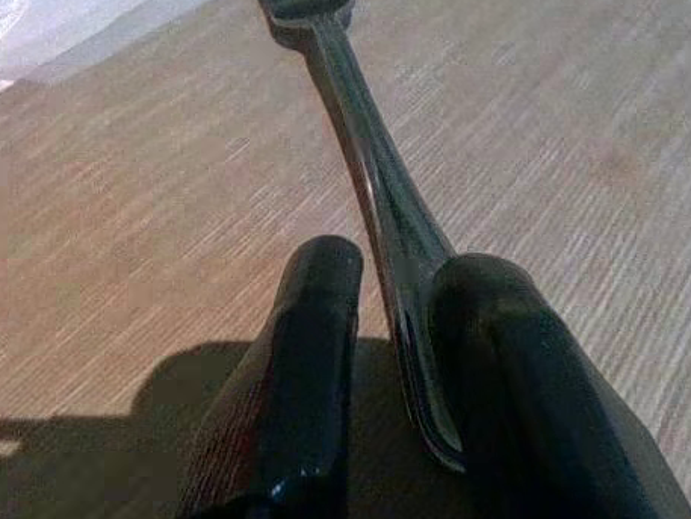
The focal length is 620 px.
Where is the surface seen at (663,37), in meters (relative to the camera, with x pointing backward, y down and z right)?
(-0.150, -0.057, 0.081)

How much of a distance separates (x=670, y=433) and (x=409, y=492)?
0.040 meters

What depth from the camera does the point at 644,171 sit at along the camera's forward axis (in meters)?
0.124

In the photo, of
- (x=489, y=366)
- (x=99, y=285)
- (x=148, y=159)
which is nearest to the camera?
(x=489, y=366)

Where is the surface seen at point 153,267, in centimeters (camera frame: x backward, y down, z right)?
(-12.9, 0.2, -4.0)

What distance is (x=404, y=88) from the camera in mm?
153

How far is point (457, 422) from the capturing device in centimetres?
9.2

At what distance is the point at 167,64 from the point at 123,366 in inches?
4.12

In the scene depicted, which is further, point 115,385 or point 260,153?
point 260,153

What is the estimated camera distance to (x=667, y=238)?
113mm

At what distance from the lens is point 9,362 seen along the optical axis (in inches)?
4.72

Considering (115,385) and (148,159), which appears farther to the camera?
(148,159)

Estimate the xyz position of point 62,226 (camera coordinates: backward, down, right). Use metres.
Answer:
(-0.142, -0.008, -0.066)

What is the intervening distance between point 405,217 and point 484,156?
0.076ft

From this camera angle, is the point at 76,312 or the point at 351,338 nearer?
the point at 351,338

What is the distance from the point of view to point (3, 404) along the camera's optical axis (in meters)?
0.114

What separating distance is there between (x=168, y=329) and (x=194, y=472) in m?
0.051

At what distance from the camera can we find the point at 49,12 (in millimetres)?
226

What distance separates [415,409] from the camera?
0.337ft

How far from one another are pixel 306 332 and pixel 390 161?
0.065m

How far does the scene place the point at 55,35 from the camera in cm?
21.2

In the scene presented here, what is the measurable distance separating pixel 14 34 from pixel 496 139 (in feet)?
0.610

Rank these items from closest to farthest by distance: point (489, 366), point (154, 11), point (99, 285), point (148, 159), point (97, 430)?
1. point (489, 366)
2. point (97, 430)
3. point (99, 285)
4. point (148, 159)
5. point (154, 11)
